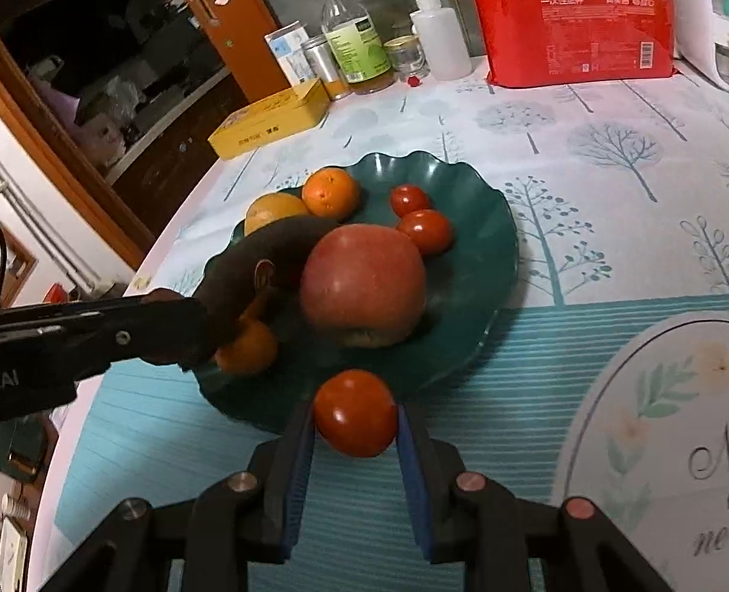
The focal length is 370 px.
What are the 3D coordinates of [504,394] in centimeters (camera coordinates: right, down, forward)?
(7.1, 4.9, 17.2)

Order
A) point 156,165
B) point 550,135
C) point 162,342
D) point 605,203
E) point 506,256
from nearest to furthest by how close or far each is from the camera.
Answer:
point 162,342, point 506,256, point 605,203, point 550,135, point 156,165

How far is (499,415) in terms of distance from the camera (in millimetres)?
167

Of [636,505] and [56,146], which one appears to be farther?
[56,146]

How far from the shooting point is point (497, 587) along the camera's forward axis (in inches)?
1.77

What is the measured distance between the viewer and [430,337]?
198mm

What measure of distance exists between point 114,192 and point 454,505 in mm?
1287

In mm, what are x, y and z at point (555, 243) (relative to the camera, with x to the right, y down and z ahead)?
(125, -35, 218)

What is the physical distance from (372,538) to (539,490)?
81 millimetres

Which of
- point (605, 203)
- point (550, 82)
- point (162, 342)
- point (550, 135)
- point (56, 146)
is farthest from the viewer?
point (56, 146)

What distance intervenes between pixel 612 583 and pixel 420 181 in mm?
283

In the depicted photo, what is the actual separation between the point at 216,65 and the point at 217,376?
7.050 ft

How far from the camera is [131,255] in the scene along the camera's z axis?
107.0 centimetres

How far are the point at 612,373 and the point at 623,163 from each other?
195 millimetres

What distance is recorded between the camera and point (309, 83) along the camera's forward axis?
0.502m

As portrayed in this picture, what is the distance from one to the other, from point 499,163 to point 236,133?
0.403m

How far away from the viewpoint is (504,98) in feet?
1.205

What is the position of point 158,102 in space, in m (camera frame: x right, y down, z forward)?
(-0.892, -0.865, 1.283)

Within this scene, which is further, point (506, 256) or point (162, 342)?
point (506, 256)

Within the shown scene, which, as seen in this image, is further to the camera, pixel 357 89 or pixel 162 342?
pixel 357 89

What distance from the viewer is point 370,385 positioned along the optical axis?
0.116 m

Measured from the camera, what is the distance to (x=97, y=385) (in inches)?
12.05

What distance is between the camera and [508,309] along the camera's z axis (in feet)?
0.663
